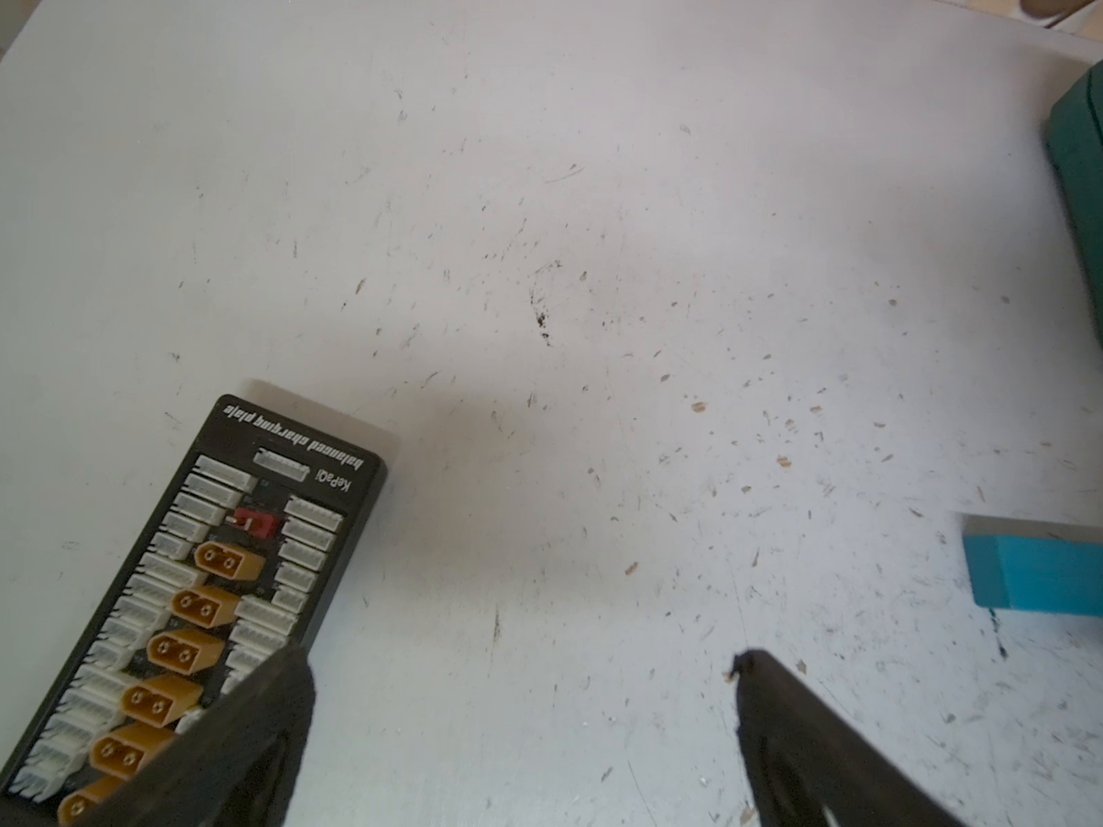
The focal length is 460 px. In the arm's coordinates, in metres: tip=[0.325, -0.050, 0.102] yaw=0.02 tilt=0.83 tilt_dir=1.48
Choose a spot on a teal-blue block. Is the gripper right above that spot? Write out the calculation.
Teal-blue block: at (1032, 575)
Going straight down, the gripper lands at: (492, 632)
Error right in the image ≈ 0.231 m
Error up in the image ≈ 0.020 m
Image right, in the arm's axes = (cos(yaw), sin(yaw)) = (cos(0.02), sin(0.02)) = (1.000, 0.020)
Image up, in the arm's axes = (-sin(yaw), cos(yaw)) = (-0.020, 1.000)
Move = error right · image right + error up · image up = 0.231 · (1.000, 0.020) + 0.020 · (-0.020, 1.000) = (0.231, 0.025) m
Goal = tip + move = (0.325, -0.050) + (0.231, 0.025) = (0.556, -0.025) m
Distance to move = √(0.231² + 0.025²) = 0.232 m
Lined up (within 0.02 m)? 0.232 ≥ 0.02, so no
